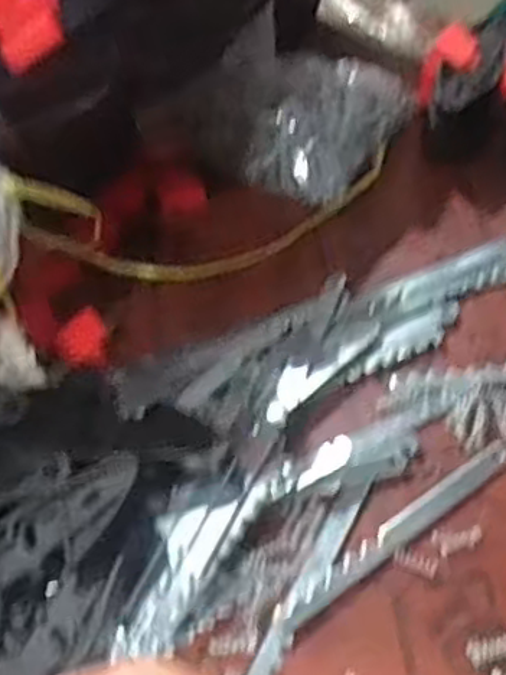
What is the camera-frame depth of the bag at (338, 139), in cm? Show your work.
Edges: (352, 59), (309, 204)
Physical span across the view ≈ 10.4 cm
Span in the image = √((352 − 309)² + (204 − 59)²) = 151 px
Focal length ≈ 890 px
Distance from the camera = focal length × physical span / span in the image = 890 × 10.4 / 151 = 61.3 cm
